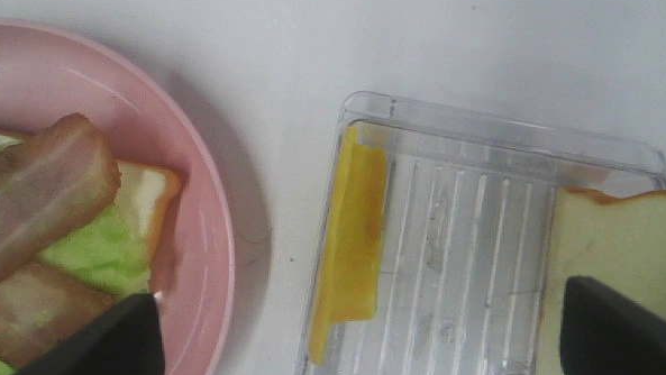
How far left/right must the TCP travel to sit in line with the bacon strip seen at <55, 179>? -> 11.8 cm to the left
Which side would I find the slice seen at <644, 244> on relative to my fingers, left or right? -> right
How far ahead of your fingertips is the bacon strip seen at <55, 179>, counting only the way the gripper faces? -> approx. 11.4 cm
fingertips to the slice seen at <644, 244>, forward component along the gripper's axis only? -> approx. 6.9 cm
